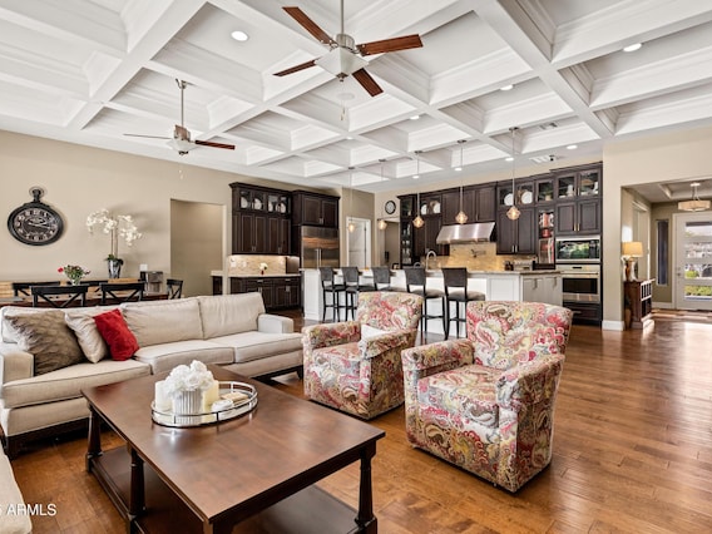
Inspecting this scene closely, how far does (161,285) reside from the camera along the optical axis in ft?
23.4

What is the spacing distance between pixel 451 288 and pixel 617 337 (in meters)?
2.52

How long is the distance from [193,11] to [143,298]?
3798mm

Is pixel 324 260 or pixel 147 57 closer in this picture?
pixel 147 57

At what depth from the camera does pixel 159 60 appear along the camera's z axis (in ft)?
12.7

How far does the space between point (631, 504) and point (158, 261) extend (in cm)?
754

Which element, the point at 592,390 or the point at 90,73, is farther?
the point at 90,73

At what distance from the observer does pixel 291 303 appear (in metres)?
9.19

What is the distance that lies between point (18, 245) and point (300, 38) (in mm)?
5463

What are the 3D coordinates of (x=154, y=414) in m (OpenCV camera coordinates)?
(-0.90, 0.66, 1.82)

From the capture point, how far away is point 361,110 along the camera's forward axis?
5.59 meters

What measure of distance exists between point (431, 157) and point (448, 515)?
6.56 metres

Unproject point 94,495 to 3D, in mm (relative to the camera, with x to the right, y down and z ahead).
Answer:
(-1291, 1132, 2022)

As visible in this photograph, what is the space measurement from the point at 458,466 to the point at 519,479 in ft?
1.15

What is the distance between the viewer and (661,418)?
2.80 m

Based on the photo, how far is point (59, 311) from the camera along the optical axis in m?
3.01

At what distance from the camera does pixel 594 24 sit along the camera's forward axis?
3.42 m

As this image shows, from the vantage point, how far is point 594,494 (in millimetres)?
1916

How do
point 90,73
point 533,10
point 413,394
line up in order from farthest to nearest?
point 90,73 → point 533,10 → point 413,394

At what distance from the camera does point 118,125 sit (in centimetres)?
600

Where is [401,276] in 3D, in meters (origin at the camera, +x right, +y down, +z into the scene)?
(0.74, 0.15, 6.36)

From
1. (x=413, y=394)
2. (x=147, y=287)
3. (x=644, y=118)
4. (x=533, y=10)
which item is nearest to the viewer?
(x=413, y=394)
